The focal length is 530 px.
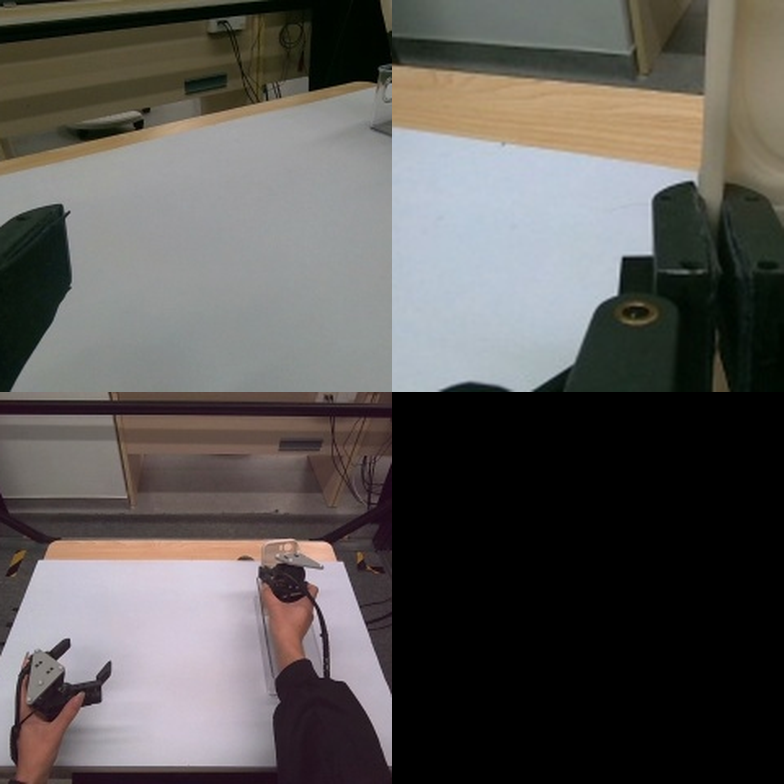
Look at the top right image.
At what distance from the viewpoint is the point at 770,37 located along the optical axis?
0.399 feet

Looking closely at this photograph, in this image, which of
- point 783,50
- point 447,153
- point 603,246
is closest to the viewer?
point 783,50

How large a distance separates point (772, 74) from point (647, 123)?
0.214 m

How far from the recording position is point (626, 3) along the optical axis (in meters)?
1.363

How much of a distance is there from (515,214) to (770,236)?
0.648 ft

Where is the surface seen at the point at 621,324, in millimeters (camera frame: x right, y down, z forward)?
(5, 17, 70)

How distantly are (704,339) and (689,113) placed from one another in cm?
27.4

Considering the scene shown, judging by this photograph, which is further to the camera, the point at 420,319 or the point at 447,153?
the point at 447,153

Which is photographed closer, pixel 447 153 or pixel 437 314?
pixel 437 314

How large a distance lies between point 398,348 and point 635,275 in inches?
6.56

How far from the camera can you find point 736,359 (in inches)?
3.14

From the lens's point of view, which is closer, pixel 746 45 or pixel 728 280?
pixel 728 280

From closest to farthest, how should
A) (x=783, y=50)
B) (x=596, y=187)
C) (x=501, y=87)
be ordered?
(x=783, y=50) → (x=596, y=187) → (x=501, y=87)

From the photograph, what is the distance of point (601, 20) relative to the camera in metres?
1.416

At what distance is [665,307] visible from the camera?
0.237 feet

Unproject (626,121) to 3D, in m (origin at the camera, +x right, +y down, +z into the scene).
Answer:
(0.026, -0.048, 0.343)

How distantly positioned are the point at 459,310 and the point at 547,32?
1369 millimetres

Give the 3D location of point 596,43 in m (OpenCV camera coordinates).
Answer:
(0.029, -0.421, 1.472)

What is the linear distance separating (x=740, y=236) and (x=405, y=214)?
0.765 ft

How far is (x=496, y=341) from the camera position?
218 mm

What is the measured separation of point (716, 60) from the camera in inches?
3.94

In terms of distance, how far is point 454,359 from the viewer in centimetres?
21.6

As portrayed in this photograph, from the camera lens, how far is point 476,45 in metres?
1.639
